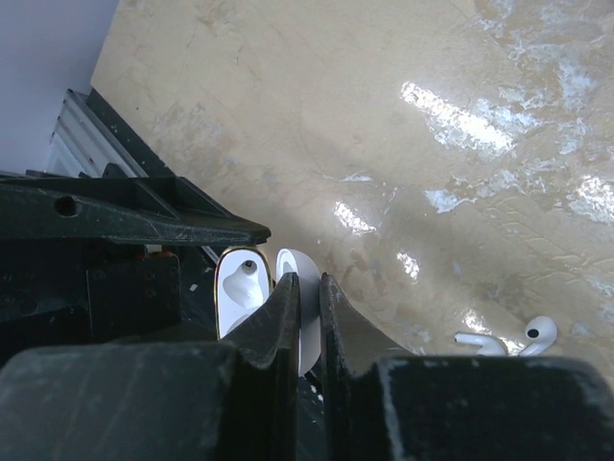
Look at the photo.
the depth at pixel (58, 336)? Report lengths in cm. The camera is 18.6 cm from pixel (58, 336).
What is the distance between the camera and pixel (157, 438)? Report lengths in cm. I'd estimate 2.9 cm.
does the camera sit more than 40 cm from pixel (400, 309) No.
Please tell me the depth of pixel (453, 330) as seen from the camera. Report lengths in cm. 25.3 cm, roughly.
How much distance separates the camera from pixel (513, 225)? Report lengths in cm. Pixel (513, 225) sits about 23.5 cm away.
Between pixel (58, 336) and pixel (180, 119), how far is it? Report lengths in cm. Roughly 30.9 cm.
